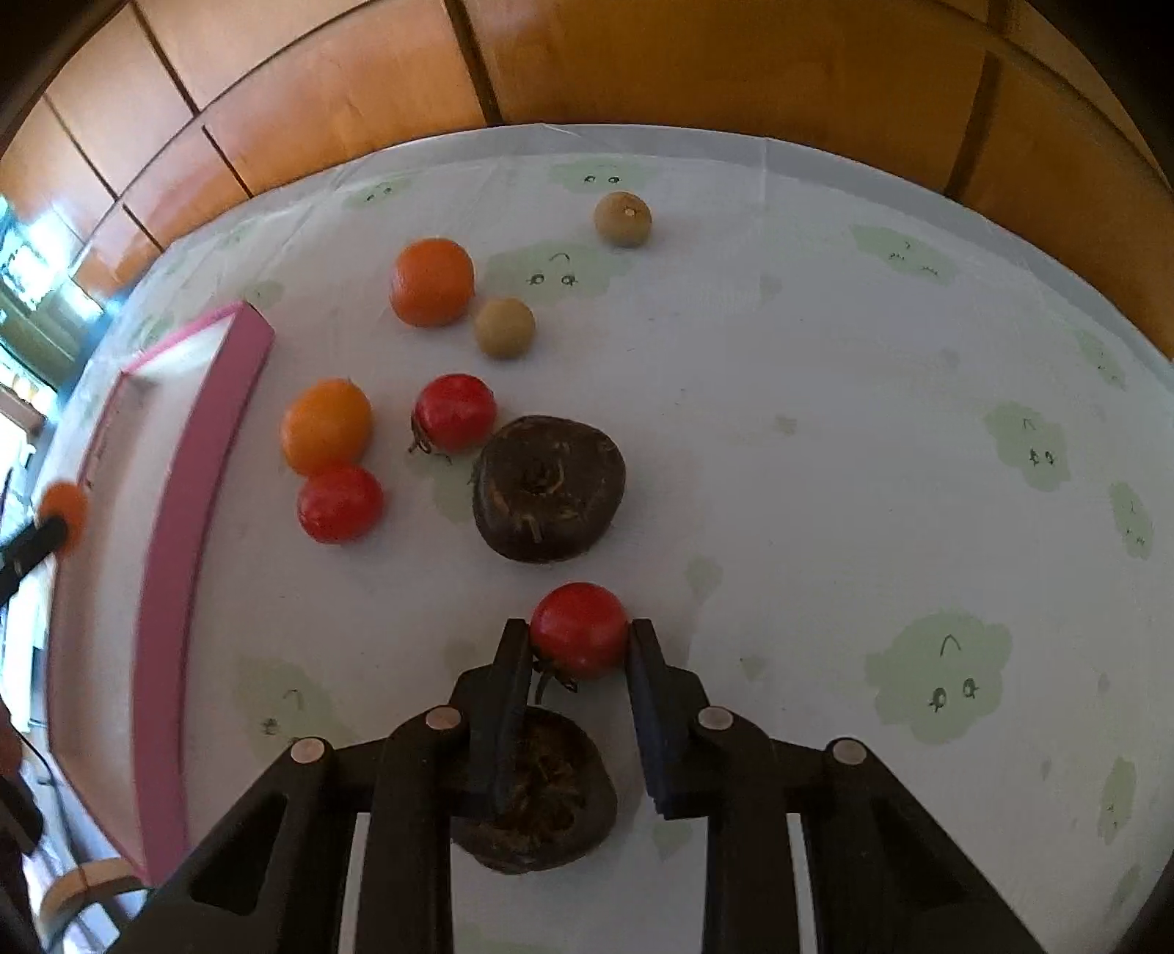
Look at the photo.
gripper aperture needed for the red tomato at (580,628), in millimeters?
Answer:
24 millimeters
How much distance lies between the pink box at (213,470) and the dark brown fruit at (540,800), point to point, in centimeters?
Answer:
19.8 centimeters
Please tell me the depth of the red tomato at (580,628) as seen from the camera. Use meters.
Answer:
0.106 meters
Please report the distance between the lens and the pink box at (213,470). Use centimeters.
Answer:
16.1 centimeters
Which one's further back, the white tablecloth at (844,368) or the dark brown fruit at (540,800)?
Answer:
the white tablecloth
